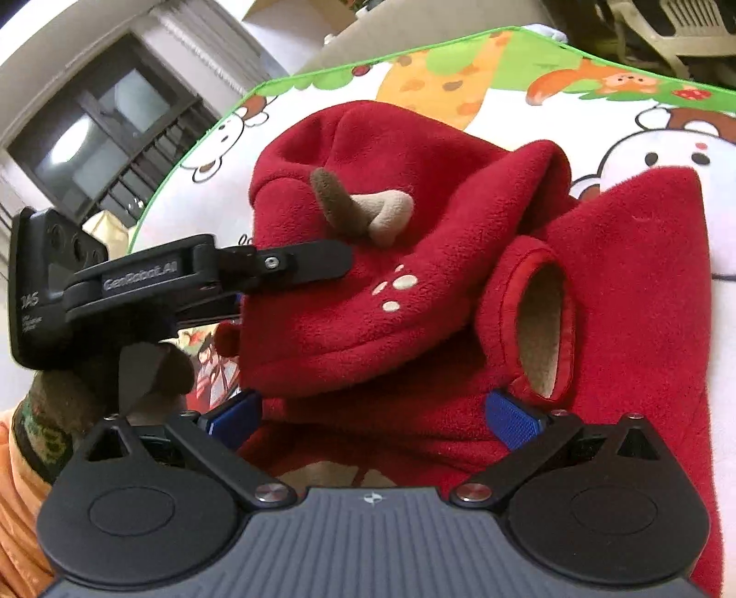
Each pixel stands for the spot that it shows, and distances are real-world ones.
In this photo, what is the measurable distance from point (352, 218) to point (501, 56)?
22.94 inches

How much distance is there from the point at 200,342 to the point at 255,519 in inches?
18.95

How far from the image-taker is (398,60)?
0.577 meters

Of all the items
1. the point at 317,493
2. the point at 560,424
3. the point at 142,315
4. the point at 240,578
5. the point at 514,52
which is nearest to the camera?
the point at 240,578

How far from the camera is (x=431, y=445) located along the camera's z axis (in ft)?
0.466

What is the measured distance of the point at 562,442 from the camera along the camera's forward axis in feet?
0.230

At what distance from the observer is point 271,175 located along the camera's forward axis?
173 millimetres

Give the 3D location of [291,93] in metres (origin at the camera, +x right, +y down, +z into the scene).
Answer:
(-0.179, -0.473, 0.621)

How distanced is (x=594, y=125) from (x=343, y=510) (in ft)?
1.264

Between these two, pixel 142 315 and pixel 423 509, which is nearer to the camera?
pixel 423 509

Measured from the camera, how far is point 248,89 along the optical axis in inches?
84.04

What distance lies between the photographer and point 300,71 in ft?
4.984

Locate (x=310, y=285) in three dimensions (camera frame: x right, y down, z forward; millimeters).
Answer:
(-29, -12, 153)

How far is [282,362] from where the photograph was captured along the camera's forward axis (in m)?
0.142

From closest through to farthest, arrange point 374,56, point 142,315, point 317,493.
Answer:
point 317,493 → point 142,315 → point 374,56

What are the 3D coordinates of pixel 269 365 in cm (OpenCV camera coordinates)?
(-4.5, 2.3, 14.3)

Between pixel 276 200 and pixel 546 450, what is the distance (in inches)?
6.26

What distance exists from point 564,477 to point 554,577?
0.026 meters

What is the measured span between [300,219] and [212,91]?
2.814 meters

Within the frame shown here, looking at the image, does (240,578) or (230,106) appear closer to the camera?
(240,578)

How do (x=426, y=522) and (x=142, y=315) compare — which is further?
(x=142, y=315)

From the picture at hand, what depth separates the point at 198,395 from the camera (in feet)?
1.284

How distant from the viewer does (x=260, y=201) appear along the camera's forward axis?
17.1 cm
